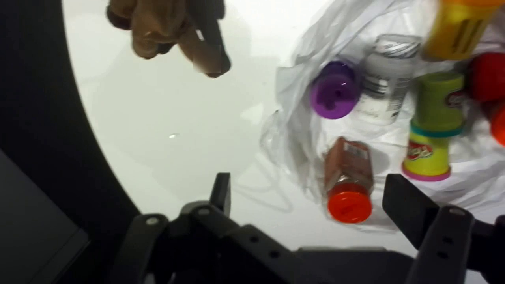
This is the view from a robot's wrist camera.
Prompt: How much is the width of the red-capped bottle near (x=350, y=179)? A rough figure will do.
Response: 2 inches

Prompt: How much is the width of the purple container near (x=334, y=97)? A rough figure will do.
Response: 2 inches

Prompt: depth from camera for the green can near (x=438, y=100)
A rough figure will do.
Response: 11 inches

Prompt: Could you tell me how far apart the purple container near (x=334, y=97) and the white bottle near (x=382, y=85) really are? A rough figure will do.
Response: 2 inches

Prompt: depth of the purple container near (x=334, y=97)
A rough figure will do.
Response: 11 inches

